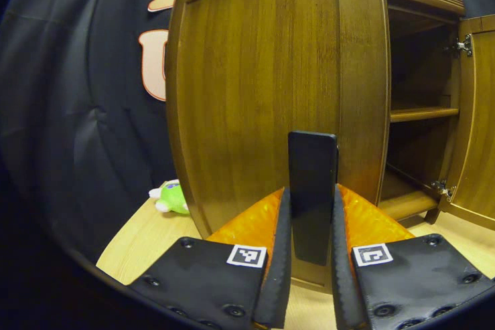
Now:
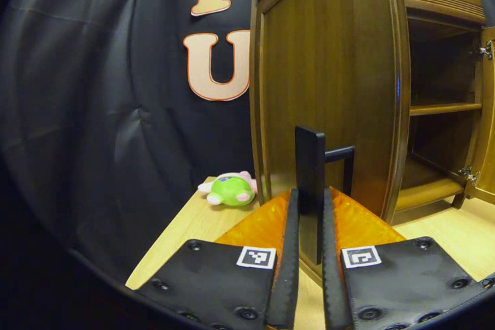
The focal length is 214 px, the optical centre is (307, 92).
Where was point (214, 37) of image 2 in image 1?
[167, 34]
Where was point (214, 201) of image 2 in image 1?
[162, 208]
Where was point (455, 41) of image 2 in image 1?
[429, 36]
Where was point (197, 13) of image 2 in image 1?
[153, 9]
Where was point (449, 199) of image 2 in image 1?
[422, 215]
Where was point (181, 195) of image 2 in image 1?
[140, 199]
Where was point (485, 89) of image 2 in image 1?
[464, 91]
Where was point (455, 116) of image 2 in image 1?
[428, 123]
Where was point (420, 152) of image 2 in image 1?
[393, 162]
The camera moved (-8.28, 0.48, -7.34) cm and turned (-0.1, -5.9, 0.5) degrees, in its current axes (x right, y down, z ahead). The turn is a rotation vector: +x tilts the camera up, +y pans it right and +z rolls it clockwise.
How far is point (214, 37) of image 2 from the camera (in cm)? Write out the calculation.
Same point in image 1: (167, 34)
Lens distortion: too large to triangulate
Depth by eye ~ 79.4 cm
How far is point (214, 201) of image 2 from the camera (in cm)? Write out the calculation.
Same point in image 1: (162, 208)
Lens distortion: too large to triangulate
Depth by eye ~ 55.1 cm
